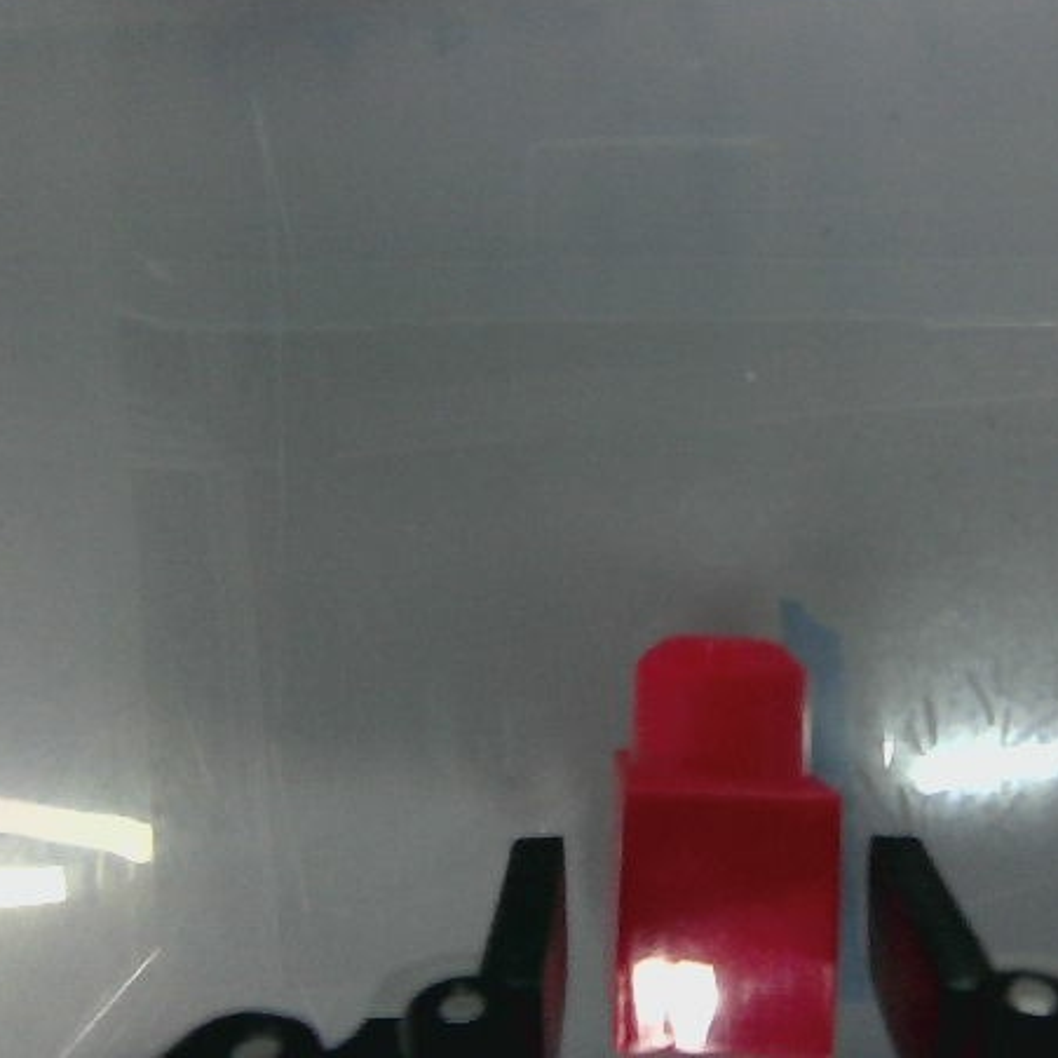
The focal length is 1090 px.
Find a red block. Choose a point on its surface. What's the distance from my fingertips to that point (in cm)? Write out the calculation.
Where the fingertips would meet: pixel (728, 889), depth ≈ 16.0 cm
Red block: pixel (728, 880), depth ≈ 14.7 cm
Ahead = object depth - fingertip depth = 14.7 - 16.0 = -1.3 cm
Right of the fingertips ≈ -0.1 cm
Down from the fingertips ≈ -0.6 cm
Distance = √(ahead² + right² + down²) = √((-1.3)² + (-0.1)² + (-0.6)²) = 1.4 cm
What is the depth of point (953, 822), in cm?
18.9
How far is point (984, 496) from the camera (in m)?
0.185
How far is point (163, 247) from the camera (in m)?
0.179
